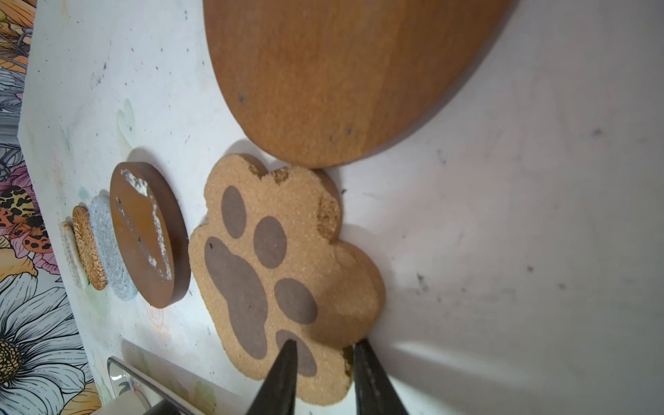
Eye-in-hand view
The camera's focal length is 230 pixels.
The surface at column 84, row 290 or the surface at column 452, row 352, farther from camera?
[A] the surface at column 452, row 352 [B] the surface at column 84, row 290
B

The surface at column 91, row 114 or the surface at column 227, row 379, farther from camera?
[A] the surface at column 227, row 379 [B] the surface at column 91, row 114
B

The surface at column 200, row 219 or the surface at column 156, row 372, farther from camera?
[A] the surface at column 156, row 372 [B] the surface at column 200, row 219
A

